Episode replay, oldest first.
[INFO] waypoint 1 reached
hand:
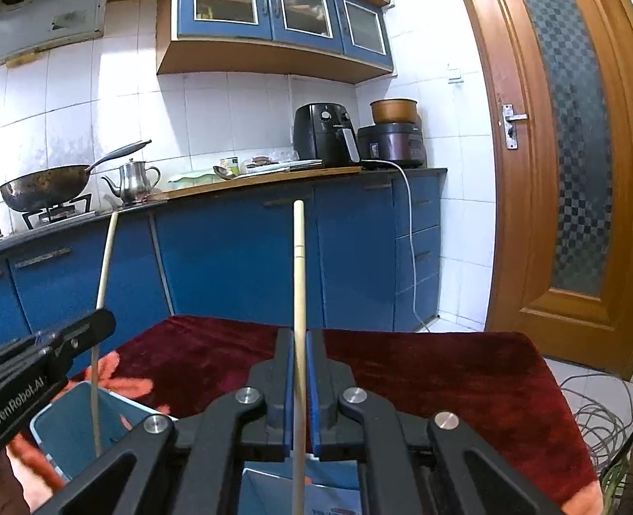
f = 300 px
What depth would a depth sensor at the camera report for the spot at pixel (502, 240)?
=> 1077 mm
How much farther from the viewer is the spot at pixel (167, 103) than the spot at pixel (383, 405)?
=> 906 mm
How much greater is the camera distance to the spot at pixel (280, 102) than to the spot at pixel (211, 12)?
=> 553 mm
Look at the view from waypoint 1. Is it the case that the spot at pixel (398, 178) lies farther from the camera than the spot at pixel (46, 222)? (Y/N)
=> Y
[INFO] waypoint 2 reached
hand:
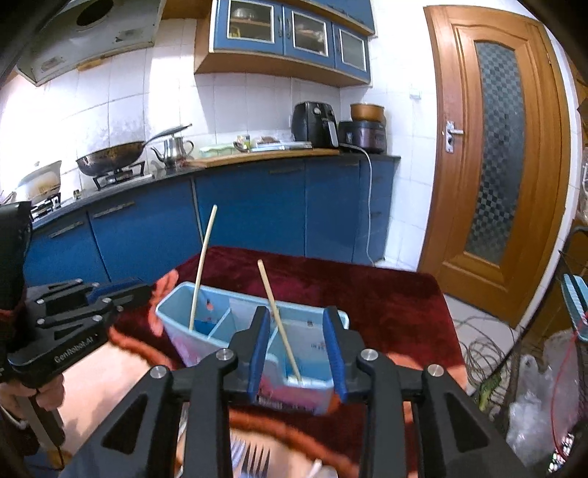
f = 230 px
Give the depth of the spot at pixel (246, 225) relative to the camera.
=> 851 mm
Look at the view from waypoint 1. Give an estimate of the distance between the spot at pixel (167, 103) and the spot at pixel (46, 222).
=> 682 mm
